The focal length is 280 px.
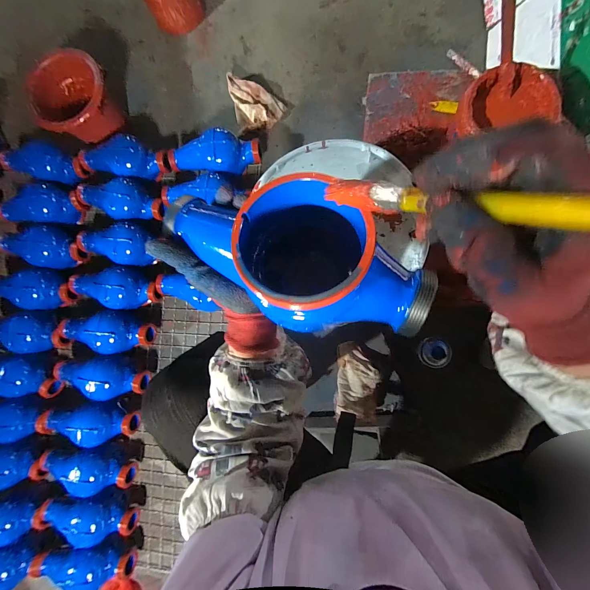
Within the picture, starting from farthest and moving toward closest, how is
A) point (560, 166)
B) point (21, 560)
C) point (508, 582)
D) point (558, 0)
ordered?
point (21, 560)
point (558, 0)
point (508, 582)
point (560, 166)

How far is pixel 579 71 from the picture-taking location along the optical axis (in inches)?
21.40

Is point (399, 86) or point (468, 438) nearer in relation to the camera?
point (399, 86)

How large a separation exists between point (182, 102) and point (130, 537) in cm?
125.5

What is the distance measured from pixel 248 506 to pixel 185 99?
1.04 meters

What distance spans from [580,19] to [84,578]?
166.6cm

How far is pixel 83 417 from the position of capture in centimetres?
70.1

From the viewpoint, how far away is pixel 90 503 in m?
0.74

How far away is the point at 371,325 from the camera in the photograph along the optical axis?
0.74 meters

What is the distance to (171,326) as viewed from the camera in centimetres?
82.2

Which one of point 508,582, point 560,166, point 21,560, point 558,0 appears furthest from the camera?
point 21,560

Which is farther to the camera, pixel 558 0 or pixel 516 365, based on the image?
pixel 558 0

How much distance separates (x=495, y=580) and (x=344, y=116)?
92.0cm

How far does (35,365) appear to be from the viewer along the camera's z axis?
801 millimetres

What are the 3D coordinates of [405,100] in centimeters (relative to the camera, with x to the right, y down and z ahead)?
(23.2, -40.9, 58.7)

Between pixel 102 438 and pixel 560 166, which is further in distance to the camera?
pixel 102 438

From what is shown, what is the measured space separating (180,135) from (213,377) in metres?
0.82

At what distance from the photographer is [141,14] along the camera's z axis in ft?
2.92

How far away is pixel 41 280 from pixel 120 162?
1.328 feet

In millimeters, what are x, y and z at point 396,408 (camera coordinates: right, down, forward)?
(268, 299, 735)

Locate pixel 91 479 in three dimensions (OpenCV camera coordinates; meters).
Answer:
(-0.520, 0.472, 0.712)

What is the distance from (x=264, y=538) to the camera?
0.797ft

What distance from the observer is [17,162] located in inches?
32.13
